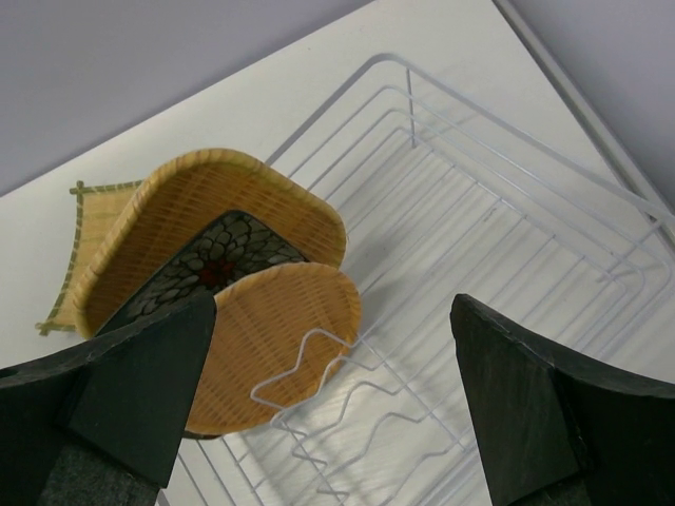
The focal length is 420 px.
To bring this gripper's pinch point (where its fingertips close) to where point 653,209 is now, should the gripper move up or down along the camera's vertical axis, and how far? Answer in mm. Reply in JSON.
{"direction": "up", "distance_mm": 50}

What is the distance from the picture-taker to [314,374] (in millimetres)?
380

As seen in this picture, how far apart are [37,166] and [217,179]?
21.37 inches

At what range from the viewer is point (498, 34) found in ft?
1.583

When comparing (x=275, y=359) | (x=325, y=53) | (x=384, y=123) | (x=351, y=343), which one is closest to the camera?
(x=275, y=359)

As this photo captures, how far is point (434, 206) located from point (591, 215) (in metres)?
0.147

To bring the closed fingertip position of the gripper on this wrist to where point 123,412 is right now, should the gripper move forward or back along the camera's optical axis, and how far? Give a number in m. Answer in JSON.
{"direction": "back", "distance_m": 0.058}

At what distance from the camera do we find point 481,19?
49.8cm

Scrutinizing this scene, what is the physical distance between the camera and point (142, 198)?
272mm

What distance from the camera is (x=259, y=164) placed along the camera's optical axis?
12.05 inches

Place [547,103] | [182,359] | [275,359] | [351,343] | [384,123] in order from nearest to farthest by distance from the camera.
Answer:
[182,359], [275,359], [351,343], [547,103], [384,123]

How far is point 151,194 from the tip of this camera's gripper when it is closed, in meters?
0.183

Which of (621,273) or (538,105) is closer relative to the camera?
(621,273)

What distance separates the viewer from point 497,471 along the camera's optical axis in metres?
0.103

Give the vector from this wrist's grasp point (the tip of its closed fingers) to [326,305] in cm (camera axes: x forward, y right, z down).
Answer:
(19.7, -1.1, 2.7)

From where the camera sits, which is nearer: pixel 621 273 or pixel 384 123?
pixel 621 273

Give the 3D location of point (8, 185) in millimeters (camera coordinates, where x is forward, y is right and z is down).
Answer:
(668, -550, -108)

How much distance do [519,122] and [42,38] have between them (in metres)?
0.566

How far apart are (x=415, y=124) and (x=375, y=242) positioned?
0.150 meters

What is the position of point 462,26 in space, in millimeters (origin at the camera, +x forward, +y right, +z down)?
(503, 143, -275)

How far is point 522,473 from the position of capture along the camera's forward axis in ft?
0.289

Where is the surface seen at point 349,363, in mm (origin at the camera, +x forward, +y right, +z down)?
(409, 4, 111)

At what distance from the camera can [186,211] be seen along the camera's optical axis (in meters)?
0.300

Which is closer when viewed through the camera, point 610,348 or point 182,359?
point 182,359

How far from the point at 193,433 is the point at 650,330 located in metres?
0.390

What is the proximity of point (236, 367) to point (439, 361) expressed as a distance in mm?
183

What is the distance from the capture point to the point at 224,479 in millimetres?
409
